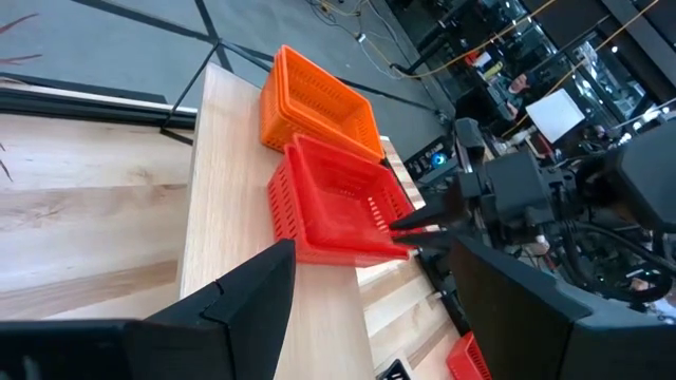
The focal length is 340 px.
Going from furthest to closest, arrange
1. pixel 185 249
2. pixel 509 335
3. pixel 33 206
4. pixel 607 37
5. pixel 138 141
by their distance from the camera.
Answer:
1. pixel 607 37
2. pixel 138 141
3. pixel 33 206
4. pixel 185 249
5. pixel 509 335

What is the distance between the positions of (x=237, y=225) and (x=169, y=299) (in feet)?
0.485

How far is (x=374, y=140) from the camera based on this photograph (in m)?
0.457

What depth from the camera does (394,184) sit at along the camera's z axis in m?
0.418

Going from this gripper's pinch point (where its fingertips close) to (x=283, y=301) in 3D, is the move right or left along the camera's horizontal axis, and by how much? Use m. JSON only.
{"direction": "left", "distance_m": 0.025}

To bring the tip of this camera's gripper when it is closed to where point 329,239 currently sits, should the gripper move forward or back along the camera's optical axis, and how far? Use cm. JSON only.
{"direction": "forward", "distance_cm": 18.8}

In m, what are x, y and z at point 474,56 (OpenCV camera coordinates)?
(1.481, -1.523, 3.777)

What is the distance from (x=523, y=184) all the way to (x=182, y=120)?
460 millimetres

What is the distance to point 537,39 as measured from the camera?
3672 mm

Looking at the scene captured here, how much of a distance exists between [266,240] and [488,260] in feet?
0.894

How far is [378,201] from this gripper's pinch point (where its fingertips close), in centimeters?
31.5

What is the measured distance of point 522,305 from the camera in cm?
7.0

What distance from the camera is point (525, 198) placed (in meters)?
0.246

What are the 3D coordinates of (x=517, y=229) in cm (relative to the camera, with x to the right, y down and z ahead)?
(13.2, 2.7, 25.6)

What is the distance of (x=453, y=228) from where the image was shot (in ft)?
0.993

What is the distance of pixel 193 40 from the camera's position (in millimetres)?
2076

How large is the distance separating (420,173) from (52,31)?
226.6 cm

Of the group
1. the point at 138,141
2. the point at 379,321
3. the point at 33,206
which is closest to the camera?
the point at 33,206

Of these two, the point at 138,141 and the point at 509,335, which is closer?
the point at 509,335

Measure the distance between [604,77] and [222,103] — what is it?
4.525m

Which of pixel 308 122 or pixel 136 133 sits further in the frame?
pixel 136 133

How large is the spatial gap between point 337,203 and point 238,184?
0.130m

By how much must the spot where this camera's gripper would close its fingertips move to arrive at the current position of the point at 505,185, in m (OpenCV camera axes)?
(0.115, -0.025, 0.151)

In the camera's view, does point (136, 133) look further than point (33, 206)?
Yes

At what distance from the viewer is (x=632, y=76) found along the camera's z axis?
3533 mm

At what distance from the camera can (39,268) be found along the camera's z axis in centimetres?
31.8

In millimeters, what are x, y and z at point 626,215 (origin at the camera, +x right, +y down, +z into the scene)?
(194, 15, 230)
